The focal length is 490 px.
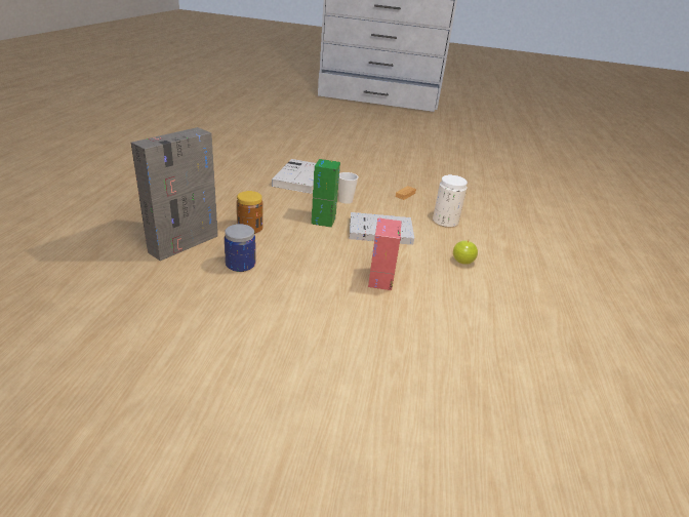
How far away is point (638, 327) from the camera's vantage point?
120.8 centimetres

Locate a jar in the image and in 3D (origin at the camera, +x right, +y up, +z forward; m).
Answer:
[240, 247], at (-0.261, 0.027, 1.223)

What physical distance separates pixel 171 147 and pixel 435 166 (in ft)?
3.881

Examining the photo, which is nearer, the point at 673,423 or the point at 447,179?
the point at 673,423

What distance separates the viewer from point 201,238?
136.1cm

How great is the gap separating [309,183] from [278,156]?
0.339 metres

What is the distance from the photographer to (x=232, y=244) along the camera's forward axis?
121.9 centimetres

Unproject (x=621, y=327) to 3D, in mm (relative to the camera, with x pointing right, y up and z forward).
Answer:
(690, -172, 1202)

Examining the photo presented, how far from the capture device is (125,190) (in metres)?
1.608

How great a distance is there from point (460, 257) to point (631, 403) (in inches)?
21.46

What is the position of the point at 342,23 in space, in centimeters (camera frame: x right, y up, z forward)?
(-0.9, 128.9, 266.2)

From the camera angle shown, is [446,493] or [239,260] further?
[239,260]

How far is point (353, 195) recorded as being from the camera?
1658mm

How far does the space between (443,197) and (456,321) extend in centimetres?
50.3

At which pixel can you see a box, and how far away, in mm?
[325, 192], 1454 mm

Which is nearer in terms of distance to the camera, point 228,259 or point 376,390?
point 376,390

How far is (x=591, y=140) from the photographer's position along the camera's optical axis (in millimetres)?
2576

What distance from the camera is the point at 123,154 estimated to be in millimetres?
1862

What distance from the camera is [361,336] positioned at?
1.093 m
